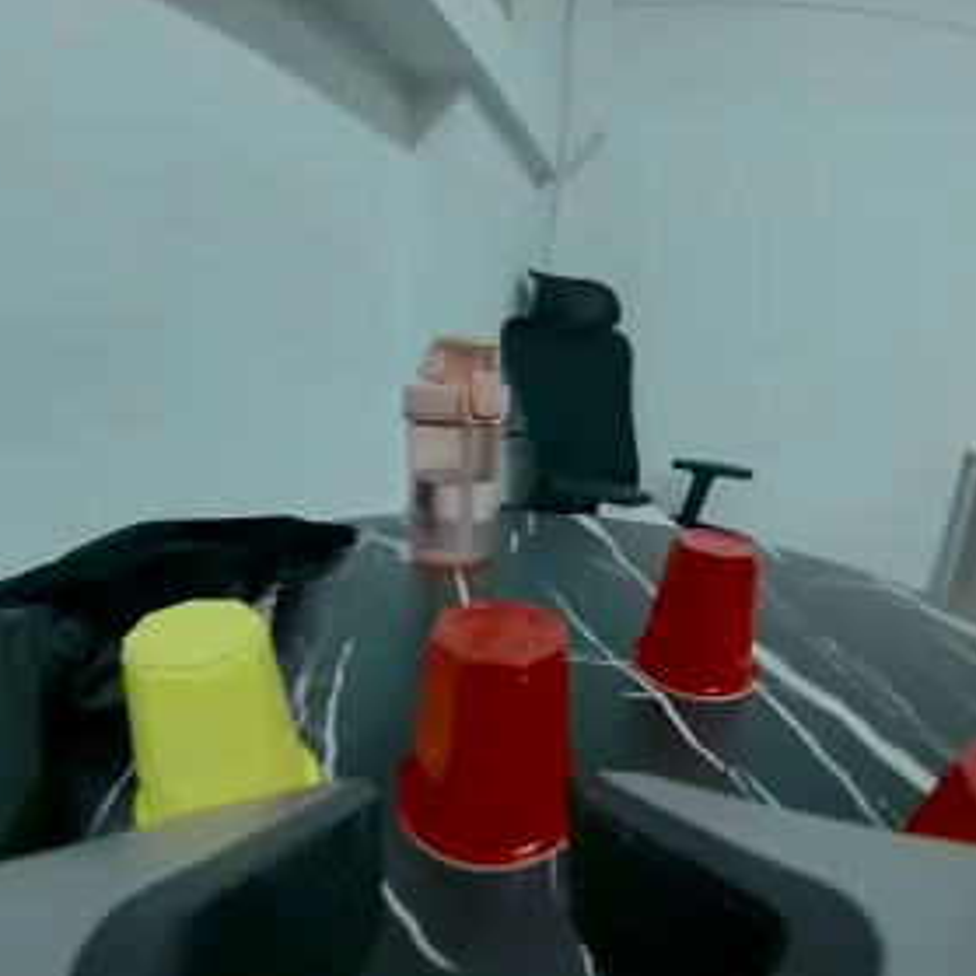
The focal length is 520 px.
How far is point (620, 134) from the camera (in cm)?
140.3
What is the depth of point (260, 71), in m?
0.570
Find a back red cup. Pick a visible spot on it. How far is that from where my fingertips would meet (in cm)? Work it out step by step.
Where the fingertips would meet: at (496, 752), depth ~ 11.0 cm
Back red cup: at (484, 732), depth ~ 16.0 cm
Forward = object depth - fingertip depth = 16.0 - 11.0 = 5.0 cm
Right of the fingertips ~ 0.0 cm
Down from the fingertips ~ 1.7 cm
Straight-line distance = sqrt(forward**2 + right**2 + down**2) = sqrt(5.0**2 + 0.0**2 + 1.7**2) = 5.3 cm
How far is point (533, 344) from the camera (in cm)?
136.7
